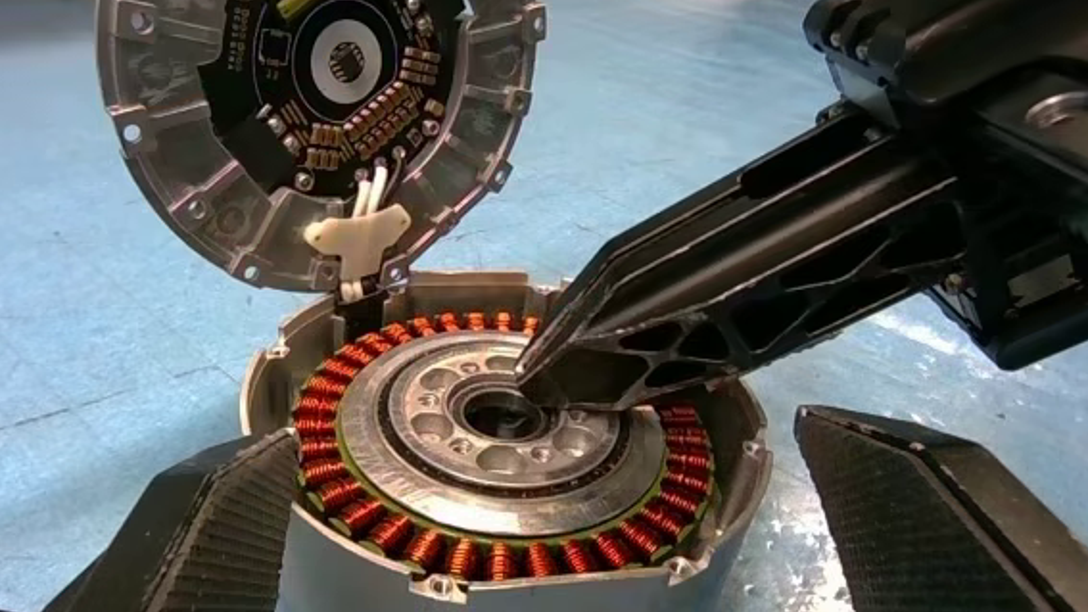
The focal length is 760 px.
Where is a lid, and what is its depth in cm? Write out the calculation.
Pixel: (319, 39)
Endpoints: (102, 86), (528, 86)
Apparent size = 528 - 102 = 426 px
True size ≈ 7.8 cm
Depth = focal length × true size / apparent size = 760 × 7.8 / 426 = 13.9 cm
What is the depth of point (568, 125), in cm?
34.8
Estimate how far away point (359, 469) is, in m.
0.122
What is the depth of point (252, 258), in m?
0.142
